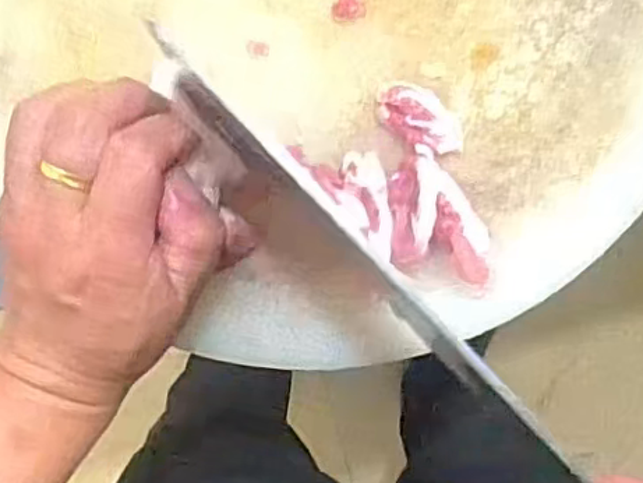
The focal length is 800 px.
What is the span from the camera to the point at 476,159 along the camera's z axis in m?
0.35

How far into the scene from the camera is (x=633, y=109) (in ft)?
1.12

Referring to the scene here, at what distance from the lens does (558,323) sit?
1.21 m

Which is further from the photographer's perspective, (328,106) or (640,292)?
(640,292)

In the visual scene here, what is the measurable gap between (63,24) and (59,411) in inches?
6.39

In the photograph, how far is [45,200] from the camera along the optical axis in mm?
291

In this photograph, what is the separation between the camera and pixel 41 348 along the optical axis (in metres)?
0.31

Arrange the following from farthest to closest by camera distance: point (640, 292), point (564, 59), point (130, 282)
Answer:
point (640, 292) → point (564, 59) → point (130, 282)

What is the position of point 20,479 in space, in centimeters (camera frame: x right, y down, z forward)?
(-11.4, 9.0, 30.7)

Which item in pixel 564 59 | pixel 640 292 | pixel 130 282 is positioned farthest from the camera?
pixel 640 292

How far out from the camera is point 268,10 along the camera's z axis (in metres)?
0.34

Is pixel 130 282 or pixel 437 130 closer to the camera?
pixel 130 282

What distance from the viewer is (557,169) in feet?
1.14

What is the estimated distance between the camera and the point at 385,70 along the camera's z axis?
1.137 ft

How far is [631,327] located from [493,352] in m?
0.21

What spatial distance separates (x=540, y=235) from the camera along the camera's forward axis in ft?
1.16

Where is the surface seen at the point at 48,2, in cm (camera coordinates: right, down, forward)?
(-11.6, -10.2, 34.6)

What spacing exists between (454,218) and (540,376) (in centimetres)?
94.7

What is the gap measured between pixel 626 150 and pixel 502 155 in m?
0.05

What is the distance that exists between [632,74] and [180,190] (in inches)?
7.81

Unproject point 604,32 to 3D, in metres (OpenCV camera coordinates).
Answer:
(0.122, -0.090, 0.338)

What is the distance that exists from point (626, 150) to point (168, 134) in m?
0.20

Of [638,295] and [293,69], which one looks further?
[638,295]
